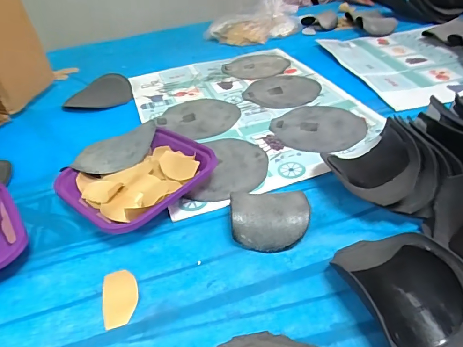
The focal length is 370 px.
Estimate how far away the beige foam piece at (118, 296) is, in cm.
39.1
